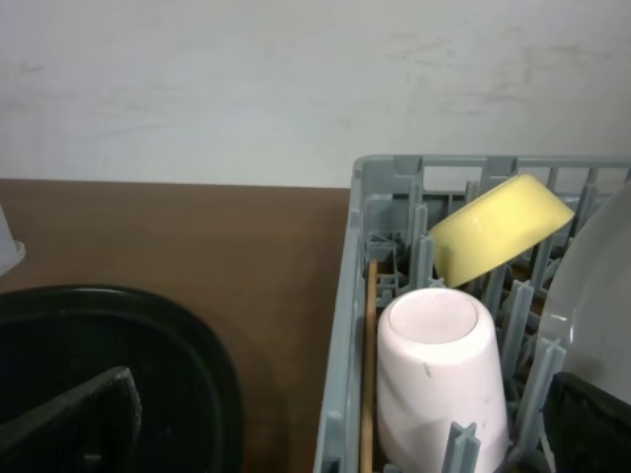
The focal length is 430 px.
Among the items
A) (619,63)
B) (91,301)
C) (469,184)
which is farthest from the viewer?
(619,63)

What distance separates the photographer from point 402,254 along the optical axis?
0.439 metres

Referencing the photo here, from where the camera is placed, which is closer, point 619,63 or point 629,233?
point 629,233

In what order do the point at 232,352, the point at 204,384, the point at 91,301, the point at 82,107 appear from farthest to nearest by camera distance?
the point at 82,107, the point at 91,301, the point at 232,352, the point at 204,384

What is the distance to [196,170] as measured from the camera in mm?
664

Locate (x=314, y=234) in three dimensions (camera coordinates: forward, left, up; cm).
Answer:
(51.5, 0.0, 0.2)

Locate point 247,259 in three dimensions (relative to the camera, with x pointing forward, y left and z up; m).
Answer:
(0.475, 0.074, -0.025)

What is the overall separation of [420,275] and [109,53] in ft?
1.760

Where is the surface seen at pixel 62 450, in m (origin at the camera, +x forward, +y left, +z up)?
(0.073, 0.042, -0.036)

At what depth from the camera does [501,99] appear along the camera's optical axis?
0.536m

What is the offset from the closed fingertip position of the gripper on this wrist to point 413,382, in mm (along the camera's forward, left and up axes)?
(109, -42, -36)

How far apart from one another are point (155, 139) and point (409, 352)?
56.7cm

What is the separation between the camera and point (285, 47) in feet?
1.813

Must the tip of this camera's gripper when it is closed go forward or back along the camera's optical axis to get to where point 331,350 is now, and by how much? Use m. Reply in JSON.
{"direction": "forward", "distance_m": 0.107}

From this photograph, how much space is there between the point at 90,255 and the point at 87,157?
0.259 m

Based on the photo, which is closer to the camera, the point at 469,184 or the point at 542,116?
the point at 469,184

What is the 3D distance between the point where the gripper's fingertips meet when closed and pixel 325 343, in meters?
0.263

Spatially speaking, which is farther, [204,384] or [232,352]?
[232,352]

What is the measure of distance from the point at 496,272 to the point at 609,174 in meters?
0.226

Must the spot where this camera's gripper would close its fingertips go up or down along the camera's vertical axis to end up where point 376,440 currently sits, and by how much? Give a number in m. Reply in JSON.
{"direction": "down", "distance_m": 0.091}

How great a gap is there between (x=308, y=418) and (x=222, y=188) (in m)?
0.434

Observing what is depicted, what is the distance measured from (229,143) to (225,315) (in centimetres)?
32.2

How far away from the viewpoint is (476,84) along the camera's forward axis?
532mm

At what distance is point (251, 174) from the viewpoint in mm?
651

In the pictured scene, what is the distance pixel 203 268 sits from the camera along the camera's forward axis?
0.463 metres

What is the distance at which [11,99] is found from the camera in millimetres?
660

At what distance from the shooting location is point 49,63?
0.621m
